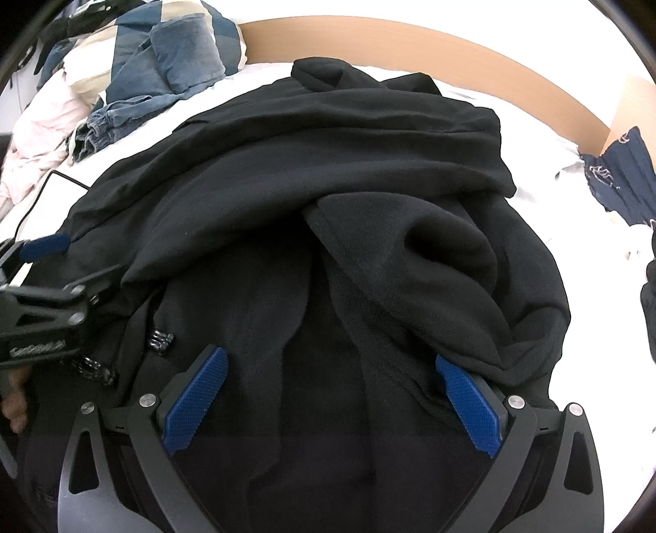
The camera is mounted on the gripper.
The spot at pixel (395, 384) lies at roughly 9.3 centimetres from the camera.
A string stretched from the spot at pixel (281, 339) to the spot at pixel (489, 279) would measure 10.2 centimetres.
The direct distance between the spot at pixel (312, 286) and the spot at pixel (395, 384) works out to 5.7 centimetres.
The camera depth at the spot at pixel (281, 339) is 10.0 centimetres.
The spot at pixel (367, 229) and the spot at pixel (219, 265) are 7.2 centimetres apart.
The estimated depth of the spot at pixel (489, 279) from the camera is 10.7 centimetres.
From the viewpoint of this photo, the spot at pixel (312, 286) is 11.6 centimetres away.
Taking the spot at pixel (367, 229) as the reference, the spot at pixel (454, 179) is farther away by 2.9 centimetres.
